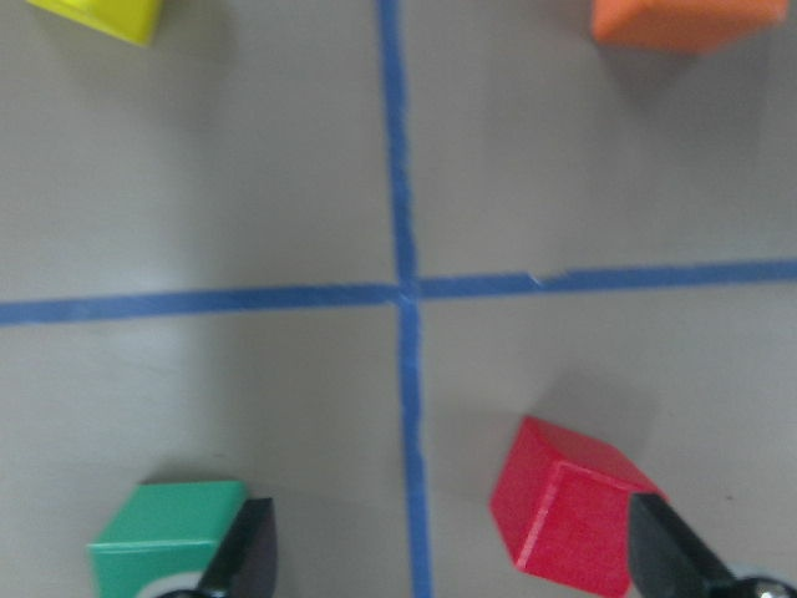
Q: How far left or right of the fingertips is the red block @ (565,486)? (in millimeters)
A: right 50mm
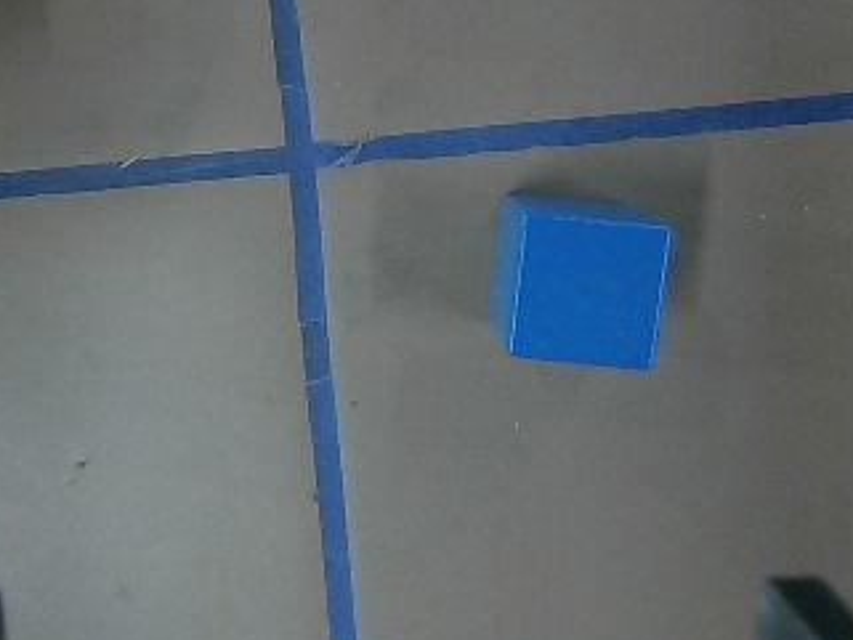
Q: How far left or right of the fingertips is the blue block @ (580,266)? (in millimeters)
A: right 84mm
